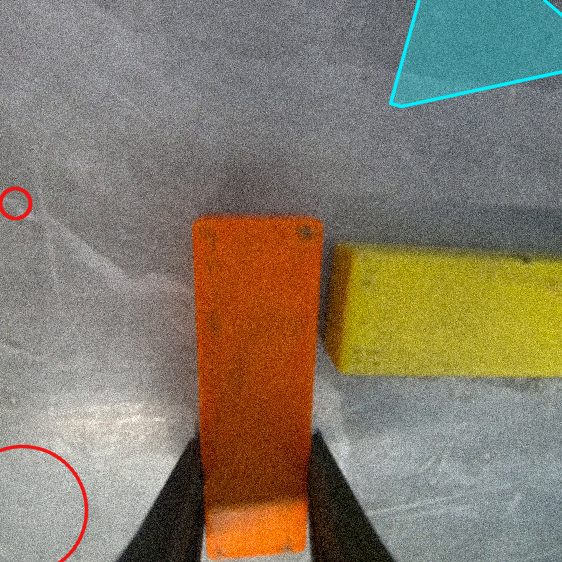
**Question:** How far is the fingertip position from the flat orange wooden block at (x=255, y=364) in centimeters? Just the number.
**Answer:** 3.5

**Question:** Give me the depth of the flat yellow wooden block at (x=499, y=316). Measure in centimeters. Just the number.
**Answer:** 7.8

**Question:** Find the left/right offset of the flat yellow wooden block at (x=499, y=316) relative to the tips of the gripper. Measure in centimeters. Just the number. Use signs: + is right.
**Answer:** +5.9

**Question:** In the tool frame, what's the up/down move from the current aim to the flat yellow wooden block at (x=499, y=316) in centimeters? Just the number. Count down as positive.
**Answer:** -4.4

